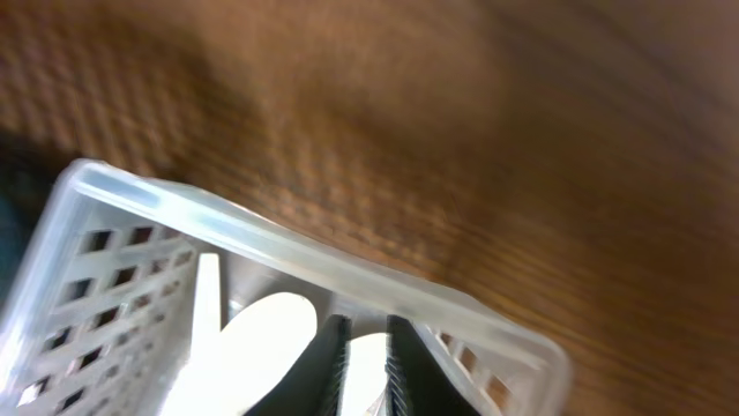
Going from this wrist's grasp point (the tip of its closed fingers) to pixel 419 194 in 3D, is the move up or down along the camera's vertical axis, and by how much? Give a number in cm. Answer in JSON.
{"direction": "up", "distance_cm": 4.0}

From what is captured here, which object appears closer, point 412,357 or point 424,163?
point 412,357

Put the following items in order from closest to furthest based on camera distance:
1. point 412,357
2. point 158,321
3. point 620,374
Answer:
point 412,357, point 158,321, point 620,374

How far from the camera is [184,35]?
170 mm

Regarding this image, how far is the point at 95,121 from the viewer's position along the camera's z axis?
0.549 feet

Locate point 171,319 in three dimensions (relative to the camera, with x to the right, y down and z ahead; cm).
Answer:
(-8.6, 5.0, 16.5)

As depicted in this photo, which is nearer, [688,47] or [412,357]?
[412,357]

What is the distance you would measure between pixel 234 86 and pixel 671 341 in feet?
0.830

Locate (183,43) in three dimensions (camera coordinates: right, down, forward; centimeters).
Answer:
(-8.4, -7.5, 17.0)

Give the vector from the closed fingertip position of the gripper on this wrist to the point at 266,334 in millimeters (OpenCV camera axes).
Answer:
(-45, 23, 73)

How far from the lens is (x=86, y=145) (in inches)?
6.58

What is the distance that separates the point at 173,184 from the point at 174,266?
0.127 feet

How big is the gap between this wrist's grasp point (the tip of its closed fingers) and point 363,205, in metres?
0.090

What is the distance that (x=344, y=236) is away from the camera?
0.582ft

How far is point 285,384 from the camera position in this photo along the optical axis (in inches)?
2.45

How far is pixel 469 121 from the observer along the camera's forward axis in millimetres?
182

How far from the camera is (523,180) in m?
0.185

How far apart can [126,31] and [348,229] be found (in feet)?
0.443

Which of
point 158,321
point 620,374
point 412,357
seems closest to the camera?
point 412,357

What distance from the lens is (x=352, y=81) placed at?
17.7 cm

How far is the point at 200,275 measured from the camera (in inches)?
6.64

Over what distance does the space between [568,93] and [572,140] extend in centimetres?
2.4

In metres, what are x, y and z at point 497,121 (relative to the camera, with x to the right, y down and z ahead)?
(0.064, -0.041, 0.183)

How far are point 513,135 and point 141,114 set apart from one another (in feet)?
0.575

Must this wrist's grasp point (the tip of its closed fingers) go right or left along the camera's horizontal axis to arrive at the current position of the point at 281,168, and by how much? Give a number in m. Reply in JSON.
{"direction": "left", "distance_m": 0.039}

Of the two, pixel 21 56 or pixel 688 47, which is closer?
pixel 21 56

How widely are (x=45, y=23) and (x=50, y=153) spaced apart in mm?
57
